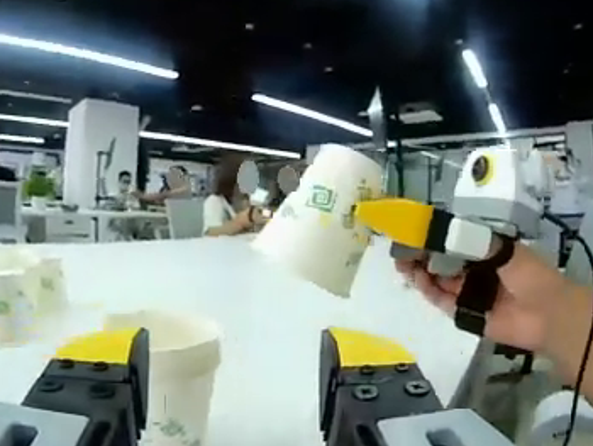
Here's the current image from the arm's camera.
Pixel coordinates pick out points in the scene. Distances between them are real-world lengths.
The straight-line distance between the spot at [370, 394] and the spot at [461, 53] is 15 ft.
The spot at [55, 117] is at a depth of 15 ft.
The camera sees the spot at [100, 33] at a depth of 9 ft.
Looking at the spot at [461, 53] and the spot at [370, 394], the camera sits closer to the spot at [370, 394].
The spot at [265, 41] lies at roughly 11 ft from the camera.
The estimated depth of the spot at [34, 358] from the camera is 1 ft.
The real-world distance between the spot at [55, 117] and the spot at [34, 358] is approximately 19 ft.
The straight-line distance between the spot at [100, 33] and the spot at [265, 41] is 6 ft.
